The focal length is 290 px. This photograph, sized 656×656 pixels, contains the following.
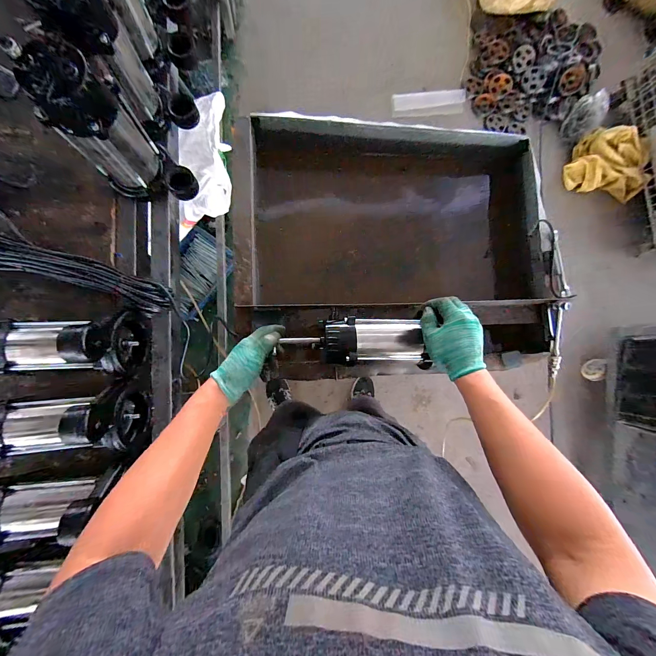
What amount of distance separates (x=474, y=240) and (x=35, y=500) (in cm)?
111.9

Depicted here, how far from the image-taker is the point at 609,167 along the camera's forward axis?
1.460 metres

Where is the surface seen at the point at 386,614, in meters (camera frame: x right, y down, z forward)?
(0.040, 0.195, 0.197)

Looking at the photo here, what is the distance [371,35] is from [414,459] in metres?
2.281

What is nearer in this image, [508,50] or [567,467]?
[567,467]

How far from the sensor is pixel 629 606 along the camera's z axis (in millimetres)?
247

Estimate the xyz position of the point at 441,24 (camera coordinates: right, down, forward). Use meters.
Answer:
(0.606, -1.615, 1.543)

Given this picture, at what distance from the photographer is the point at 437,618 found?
0.639 feet

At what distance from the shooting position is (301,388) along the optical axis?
132.9 cm

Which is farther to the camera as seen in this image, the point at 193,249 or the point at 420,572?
the point at 193,249

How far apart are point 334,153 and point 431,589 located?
79.6 centimetres

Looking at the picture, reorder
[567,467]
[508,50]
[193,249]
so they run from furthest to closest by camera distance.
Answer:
[508,50]
[193,249]
[567,467]

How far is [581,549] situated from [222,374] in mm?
485

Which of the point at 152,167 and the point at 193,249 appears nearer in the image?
the point at 152,167

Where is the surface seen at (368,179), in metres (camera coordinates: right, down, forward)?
(0.107, -0.387, 0.759)

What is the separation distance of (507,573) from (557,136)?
2104mm

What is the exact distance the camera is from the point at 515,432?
0.383 metres

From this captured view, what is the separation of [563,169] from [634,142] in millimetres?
264

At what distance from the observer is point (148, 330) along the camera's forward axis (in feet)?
1.859

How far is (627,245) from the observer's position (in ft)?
5.204

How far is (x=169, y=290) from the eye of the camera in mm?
540

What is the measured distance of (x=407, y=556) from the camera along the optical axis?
0.795 feet

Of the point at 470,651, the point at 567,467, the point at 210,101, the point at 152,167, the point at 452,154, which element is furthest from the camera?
the point at 210,101
